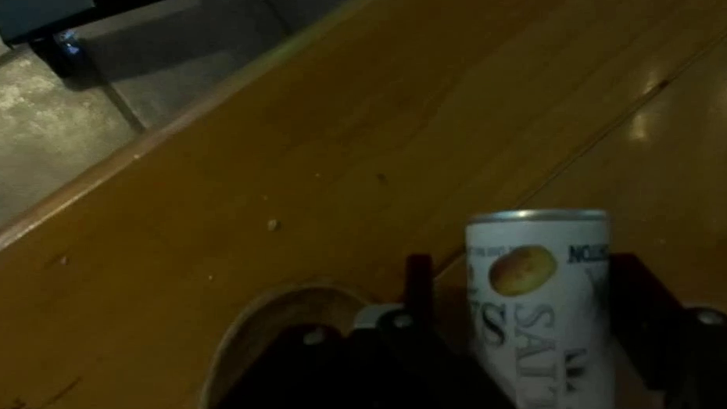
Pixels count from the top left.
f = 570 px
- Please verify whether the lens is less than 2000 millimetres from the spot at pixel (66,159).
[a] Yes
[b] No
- a
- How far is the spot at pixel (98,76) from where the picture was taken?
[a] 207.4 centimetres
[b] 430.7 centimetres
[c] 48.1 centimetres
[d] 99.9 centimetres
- d
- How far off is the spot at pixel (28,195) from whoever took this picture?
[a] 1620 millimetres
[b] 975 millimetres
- b
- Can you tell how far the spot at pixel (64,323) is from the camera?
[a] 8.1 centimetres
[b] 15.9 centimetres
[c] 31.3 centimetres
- b
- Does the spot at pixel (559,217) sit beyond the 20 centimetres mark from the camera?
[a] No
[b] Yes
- a
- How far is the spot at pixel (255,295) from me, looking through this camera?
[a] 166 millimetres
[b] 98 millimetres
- a
